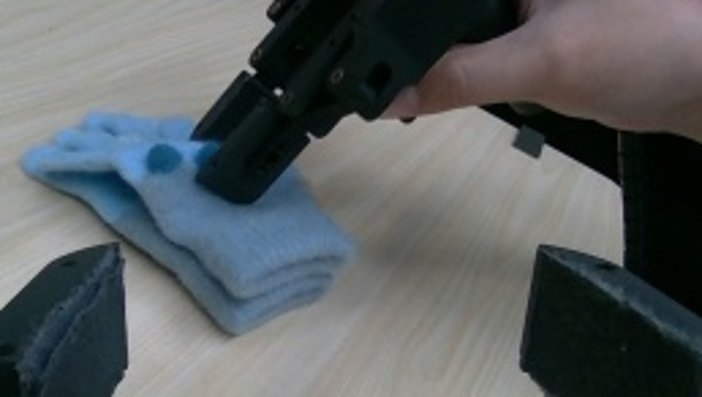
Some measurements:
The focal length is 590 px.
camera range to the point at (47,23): 13.3 in
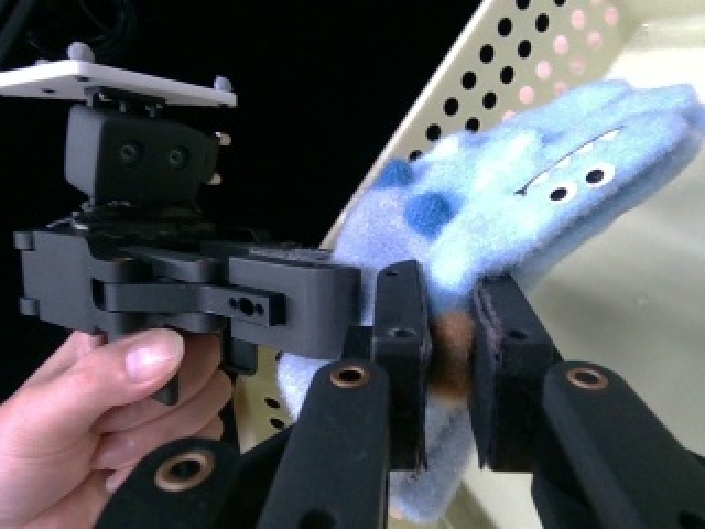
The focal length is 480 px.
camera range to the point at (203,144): 7.7 in
